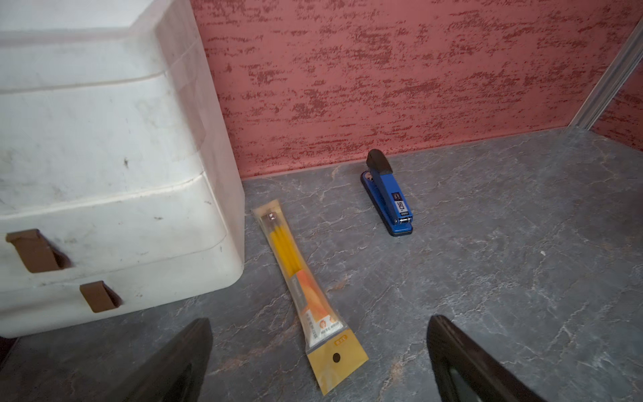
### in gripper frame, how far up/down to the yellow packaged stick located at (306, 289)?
down 12.2cm

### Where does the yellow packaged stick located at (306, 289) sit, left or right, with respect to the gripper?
left

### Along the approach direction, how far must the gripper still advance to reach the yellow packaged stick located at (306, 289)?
13.1cm

